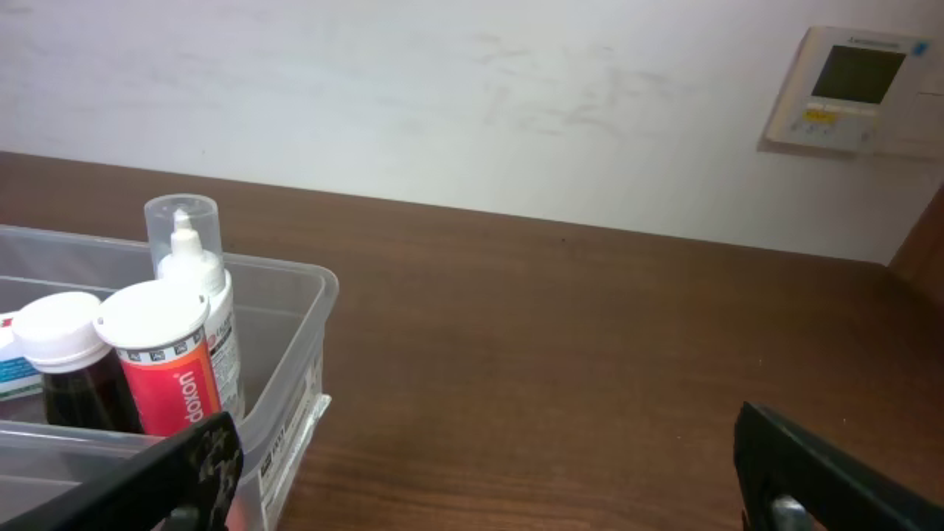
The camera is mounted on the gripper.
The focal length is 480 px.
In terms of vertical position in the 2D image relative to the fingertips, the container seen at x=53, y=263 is further up.
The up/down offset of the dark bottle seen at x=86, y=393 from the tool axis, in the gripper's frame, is 5.5 centimeters down.
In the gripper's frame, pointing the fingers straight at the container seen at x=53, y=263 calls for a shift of 24.4 centimeters to the left and 4.4 centimeters down.
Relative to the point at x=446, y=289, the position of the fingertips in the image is lower.
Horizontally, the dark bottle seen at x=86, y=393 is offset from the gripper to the left.
